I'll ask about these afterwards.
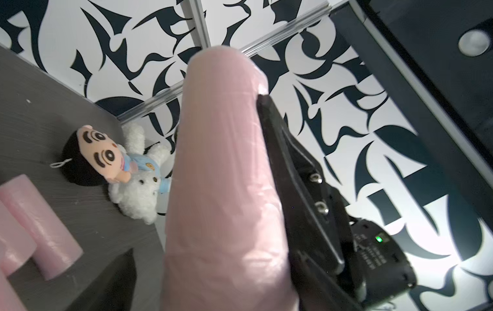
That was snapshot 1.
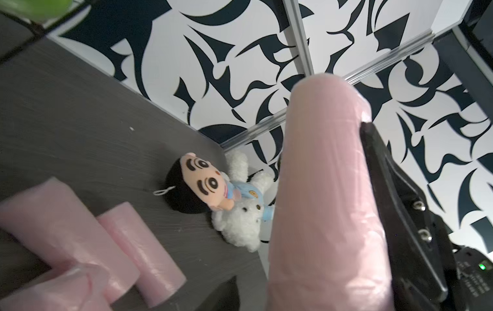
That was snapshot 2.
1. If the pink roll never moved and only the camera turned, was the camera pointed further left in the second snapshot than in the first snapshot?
Yes.
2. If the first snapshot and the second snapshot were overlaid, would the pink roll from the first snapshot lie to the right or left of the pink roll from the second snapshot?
Left.
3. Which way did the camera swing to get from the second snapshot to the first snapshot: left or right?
Right.
